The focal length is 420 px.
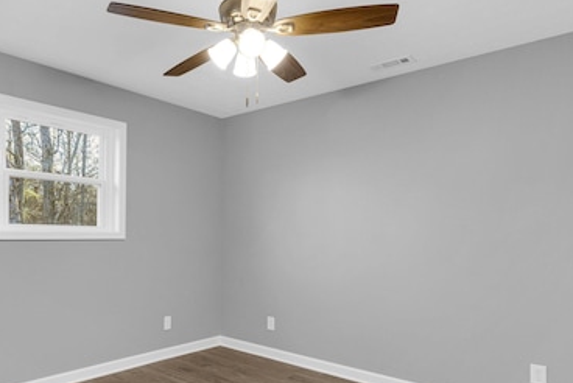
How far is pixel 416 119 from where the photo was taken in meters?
3.68

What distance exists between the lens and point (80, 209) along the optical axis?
3.43 metres

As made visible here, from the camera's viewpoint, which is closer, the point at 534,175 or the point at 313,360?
the point at 534,175

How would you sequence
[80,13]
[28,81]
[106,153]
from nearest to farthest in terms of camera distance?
[80,13], [28,81], [106,153]

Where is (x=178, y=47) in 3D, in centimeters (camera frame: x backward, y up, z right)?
(-297, 99, -77)

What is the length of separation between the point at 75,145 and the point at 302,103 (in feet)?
7.12

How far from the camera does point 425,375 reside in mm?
3389

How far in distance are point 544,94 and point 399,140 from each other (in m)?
0.94

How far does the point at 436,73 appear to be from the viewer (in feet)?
11.9

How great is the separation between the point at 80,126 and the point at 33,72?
543mm

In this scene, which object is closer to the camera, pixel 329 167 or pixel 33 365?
pixel 33 365

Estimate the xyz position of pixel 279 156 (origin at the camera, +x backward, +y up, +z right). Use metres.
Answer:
(-4.39, 0.33, -0.11)

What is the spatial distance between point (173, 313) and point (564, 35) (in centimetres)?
371

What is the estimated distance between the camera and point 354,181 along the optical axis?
393 centimetres

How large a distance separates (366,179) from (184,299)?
6.96ft

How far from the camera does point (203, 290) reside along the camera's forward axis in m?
4.40

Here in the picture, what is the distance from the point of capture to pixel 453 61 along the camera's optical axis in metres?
3.56

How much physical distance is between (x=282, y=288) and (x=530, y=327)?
1.99 m

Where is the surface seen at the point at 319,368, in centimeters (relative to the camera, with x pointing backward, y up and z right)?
(-387, -165, 29)

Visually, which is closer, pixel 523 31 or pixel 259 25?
pixel 259 25

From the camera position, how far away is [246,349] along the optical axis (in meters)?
4.33

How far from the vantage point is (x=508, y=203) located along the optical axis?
3258mm

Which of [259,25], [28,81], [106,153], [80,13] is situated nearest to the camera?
[259,25]
